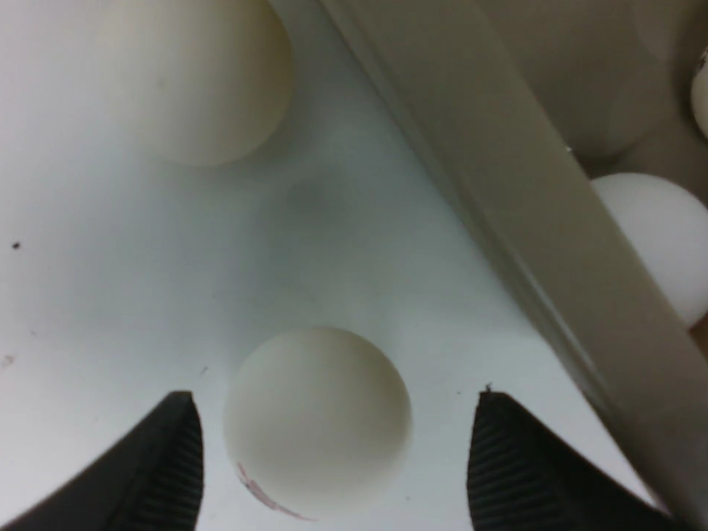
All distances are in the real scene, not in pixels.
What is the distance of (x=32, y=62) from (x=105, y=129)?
2.2 centimetres

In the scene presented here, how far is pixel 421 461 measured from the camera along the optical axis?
0.536 ft

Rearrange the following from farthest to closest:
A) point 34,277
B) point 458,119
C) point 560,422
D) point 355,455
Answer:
point 560,422 > point 34,277 > point 355,455 > point 458,119

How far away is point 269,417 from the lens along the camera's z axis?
12.1 cm

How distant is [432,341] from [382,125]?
55 millimetres

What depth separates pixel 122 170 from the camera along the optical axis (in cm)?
15.2

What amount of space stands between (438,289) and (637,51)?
0.083 meters

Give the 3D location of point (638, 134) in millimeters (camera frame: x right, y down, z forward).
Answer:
(74, -34, 178)

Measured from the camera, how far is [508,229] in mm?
70

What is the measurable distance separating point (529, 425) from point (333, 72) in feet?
0.326

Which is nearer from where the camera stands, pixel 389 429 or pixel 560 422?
pixel 389 429

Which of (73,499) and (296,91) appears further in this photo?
(296,91)

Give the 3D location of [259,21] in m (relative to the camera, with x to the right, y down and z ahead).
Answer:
(-0.017, -0.044, 0.122)

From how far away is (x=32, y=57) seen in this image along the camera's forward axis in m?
0.149

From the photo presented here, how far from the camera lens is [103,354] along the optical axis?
0.486 feet

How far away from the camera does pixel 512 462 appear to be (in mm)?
96

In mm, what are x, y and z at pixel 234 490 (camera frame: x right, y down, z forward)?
(-28, 52, 153)

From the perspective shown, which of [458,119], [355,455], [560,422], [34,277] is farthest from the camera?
[560,422]

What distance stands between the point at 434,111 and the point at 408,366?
0.102m

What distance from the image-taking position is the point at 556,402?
0.564 feet

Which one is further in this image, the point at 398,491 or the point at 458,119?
the point at 398,491

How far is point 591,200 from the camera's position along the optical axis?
2.76 inches

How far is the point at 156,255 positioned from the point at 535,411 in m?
0.101
